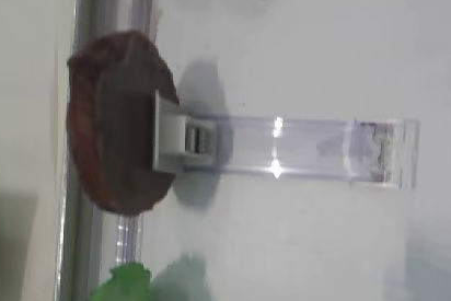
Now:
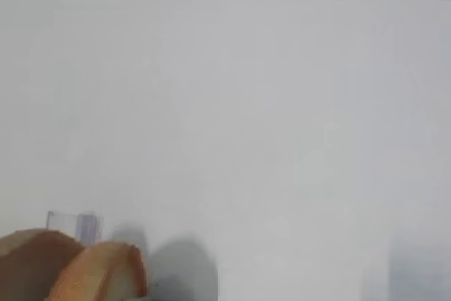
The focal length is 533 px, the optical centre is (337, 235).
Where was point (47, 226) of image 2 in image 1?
out of view
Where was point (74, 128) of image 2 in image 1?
out of view
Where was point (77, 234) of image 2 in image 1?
out of view
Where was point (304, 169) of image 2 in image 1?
out of view
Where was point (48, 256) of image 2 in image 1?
out of view
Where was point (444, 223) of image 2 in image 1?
out of view
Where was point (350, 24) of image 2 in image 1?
out of view
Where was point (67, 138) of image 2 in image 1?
out of view
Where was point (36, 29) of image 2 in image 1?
out of view
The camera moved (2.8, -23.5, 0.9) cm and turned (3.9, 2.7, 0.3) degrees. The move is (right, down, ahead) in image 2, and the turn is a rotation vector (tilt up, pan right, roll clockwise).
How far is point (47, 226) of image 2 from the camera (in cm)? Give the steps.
Match in image 1: out of view, so can't triangulate
Depth by eye ≈ 32.7 cm
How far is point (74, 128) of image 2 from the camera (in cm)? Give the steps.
Match in image 1: out of view, so can't triangulate
Depth by eye ≈ 32.9 cm
